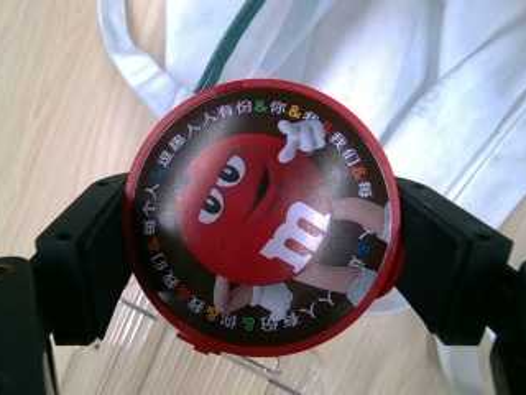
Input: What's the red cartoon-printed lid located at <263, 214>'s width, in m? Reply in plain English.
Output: A grasp on the red cartoon-printed lid located at <263, 214> requires a jaw opening of about 0.060 m.
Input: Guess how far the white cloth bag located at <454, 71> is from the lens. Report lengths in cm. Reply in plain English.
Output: The white cloth bag located at <454, 71> is at a depth of 23.7 cm.
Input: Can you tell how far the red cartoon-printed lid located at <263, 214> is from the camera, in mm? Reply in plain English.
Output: Along the camera's viewing axis, the red cartoon-printed lid located at <263, 214> is 77 mm out.
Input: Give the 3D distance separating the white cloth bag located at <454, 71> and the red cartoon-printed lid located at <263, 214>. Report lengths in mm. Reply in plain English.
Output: The segment joining the white cloth bag located at <454, 71> and the red cartoon-printed lid located at <263, 214> has a length of 230 mm.
